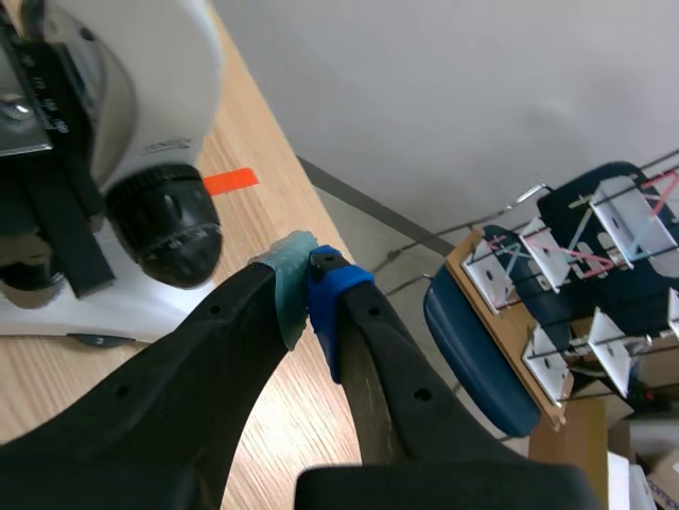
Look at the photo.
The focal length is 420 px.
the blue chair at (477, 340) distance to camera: 39 inches
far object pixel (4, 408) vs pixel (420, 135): pixel (420, 135)
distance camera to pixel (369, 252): 60 inches
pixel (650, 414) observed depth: 64 inches
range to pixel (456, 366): 38 inches
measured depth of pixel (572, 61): 36 inches
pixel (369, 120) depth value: 47 inches
